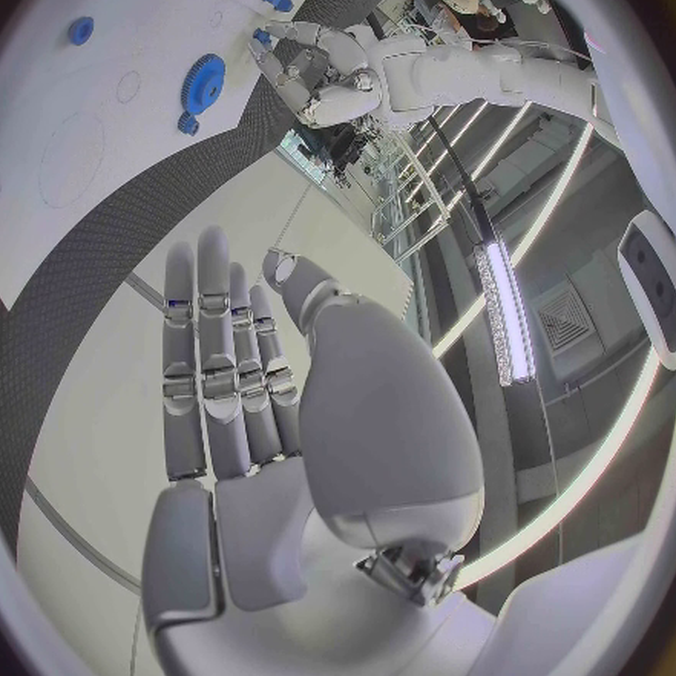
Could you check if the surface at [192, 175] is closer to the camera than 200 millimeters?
No
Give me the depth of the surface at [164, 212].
About 220 millimeters
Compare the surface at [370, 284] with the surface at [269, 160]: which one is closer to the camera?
The surface at [269, 160]
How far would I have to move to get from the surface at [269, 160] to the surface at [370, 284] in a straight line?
About 718 millimeters
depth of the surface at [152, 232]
About 214 millimeters
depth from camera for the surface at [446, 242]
About 2283 millimeters
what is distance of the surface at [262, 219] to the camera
About 817 millimeters
